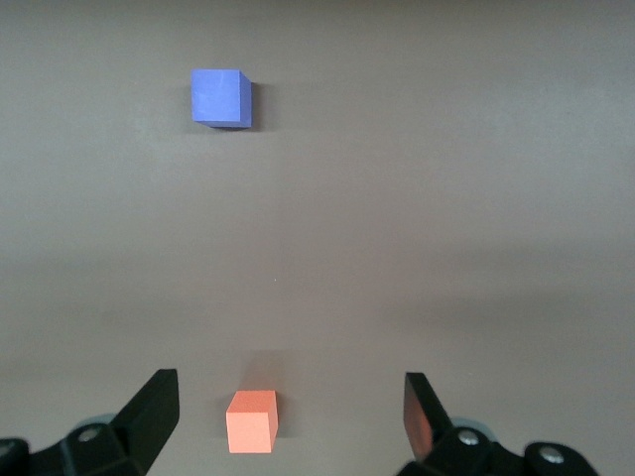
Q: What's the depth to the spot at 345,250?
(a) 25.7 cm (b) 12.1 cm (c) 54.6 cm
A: c
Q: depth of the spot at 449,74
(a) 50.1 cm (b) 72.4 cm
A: a
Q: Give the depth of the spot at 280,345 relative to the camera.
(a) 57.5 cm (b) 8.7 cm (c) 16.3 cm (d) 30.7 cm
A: a
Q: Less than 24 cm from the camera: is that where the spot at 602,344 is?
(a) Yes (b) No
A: b
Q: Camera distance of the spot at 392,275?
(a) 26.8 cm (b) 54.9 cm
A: b
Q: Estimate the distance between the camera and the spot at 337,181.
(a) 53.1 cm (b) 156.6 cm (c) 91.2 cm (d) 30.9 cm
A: a
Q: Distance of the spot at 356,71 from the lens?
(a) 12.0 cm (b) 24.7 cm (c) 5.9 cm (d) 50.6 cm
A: d
